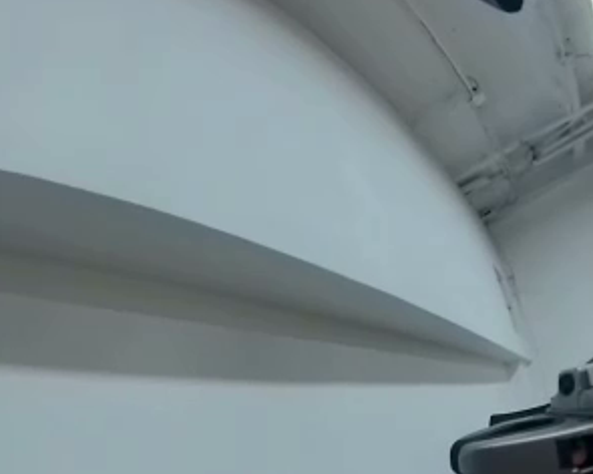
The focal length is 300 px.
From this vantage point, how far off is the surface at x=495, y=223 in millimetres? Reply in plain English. The depth of the surface at x=495, y=223 is 3293 millimetres.
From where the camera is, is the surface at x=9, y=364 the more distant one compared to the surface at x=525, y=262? no
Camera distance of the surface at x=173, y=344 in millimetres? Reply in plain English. The estimated depth of the surface at x=173, y=344 from the camera is 413 millimetres.
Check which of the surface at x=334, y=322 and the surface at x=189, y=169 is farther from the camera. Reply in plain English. Ranking the surface at x=334, y=322 and the surface at x=189, y=169 by depth, the farther comes out as the surface at x=334, y=322.
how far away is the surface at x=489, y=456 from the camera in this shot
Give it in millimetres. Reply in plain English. The distance from the camera to the surface at x=489, y=456 comes out to 144 millimetres.
